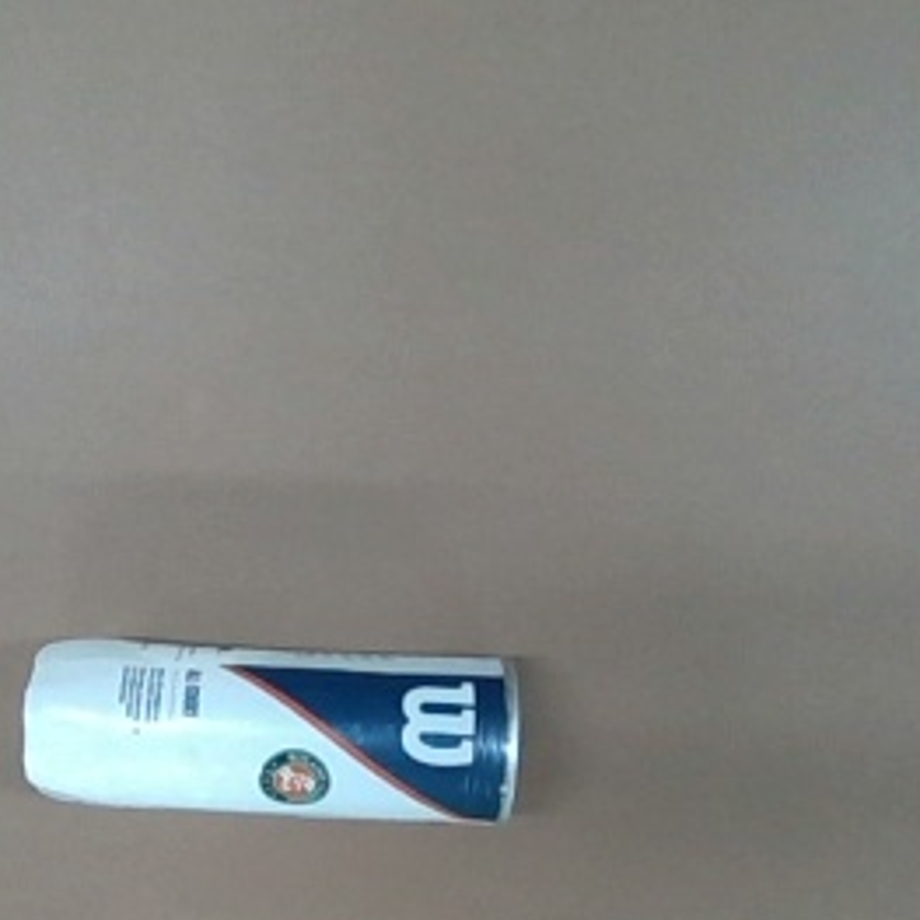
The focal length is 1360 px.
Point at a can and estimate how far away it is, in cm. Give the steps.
Pixel: (201, 729)
Endpoints: (24, 720), (517, 743)
Size in pixels = √((517 - 24)² + (743 - 720)²) = 494 px
True size ≈ 21.0 cm
Depth = focal length × true size / size in pixels = 1360 × 21.0 / 494 = 57.8 cm
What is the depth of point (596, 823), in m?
0.654
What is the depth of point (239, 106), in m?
0.600
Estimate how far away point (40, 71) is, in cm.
59.9
